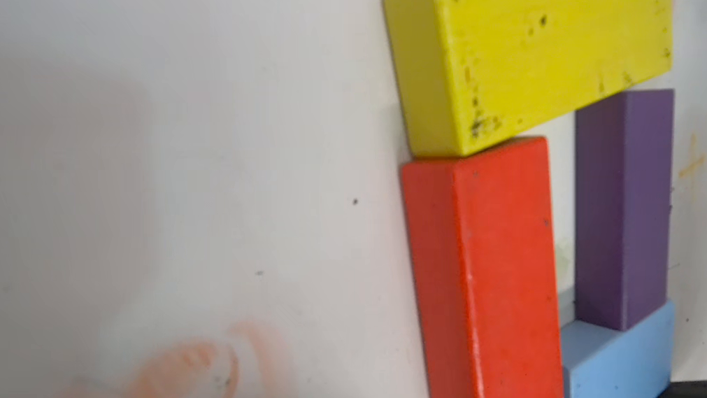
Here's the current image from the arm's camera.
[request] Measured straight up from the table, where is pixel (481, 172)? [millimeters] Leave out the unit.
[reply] 17
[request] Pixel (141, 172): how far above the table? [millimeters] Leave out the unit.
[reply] 0
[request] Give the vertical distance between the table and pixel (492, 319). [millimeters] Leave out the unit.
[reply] 16
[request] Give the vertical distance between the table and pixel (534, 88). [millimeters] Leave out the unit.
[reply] 15
